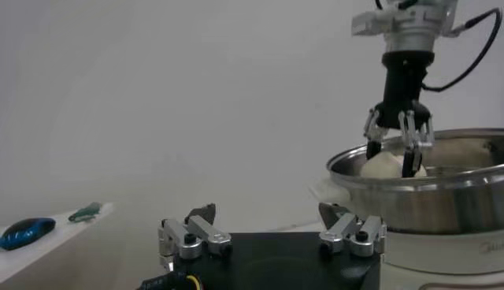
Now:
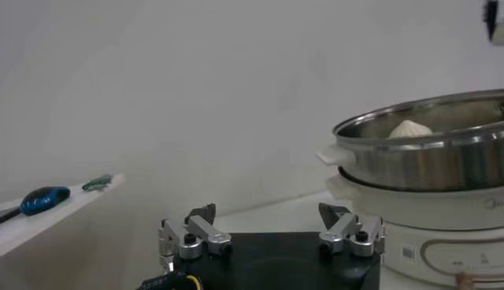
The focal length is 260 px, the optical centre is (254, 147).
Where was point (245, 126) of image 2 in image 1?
[239, 155]
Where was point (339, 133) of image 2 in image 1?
[332, 168]
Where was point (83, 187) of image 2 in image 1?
[70, 219]
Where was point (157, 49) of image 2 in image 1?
[154, 78]
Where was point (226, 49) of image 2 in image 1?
[222, 80]
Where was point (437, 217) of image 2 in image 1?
[433, 259]
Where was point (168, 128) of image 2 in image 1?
[161, 156]
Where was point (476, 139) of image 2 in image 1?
[468, 183]
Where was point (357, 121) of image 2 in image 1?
[350, 154]
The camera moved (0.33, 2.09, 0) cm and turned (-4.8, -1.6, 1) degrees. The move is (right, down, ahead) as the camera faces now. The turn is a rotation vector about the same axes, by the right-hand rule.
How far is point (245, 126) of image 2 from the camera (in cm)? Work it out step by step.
Same point in image 1: (239, 155)
Lens distortion: small
With the camera's turn undone = (239, 155) rotated by (4.8, 1.6, -1) degrees = (246, 133)
Shift in y = 133 - 126 = 7 px, too small to triangulate
Depth ≈ 70.4 cm
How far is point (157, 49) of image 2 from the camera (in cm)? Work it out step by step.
Same point in image 1: (154, 78)
Lens distortion: small
With the camera's turn undone = (154, 78) rotated by (4.8, 1.6, -1) degrees = (158, 57)
Shift in y = 57 - 49 = 8 px, too small to triangulate
Depth ≈ 64.1 cm
